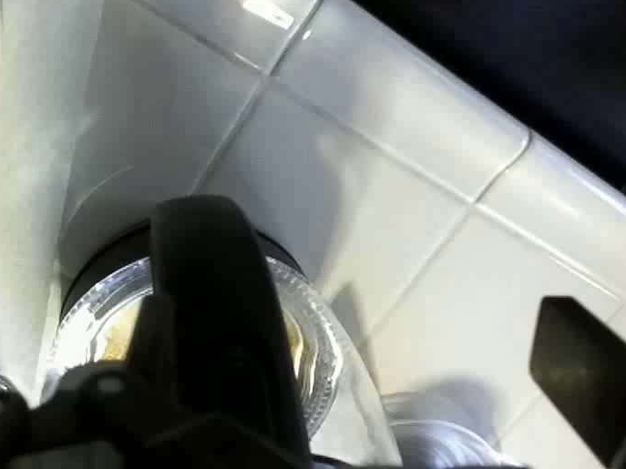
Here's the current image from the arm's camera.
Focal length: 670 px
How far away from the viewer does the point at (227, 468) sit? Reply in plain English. Looking through the camera, the point at (227, 468) is about 85mm away.
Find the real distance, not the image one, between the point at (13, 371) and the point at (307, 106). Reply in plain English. The direct distance between the point at (13, 371) and the point at (307, 106) works out to 233mm.
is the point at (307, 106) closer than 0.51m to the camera Yes
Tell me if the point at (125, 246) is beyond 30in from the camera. No
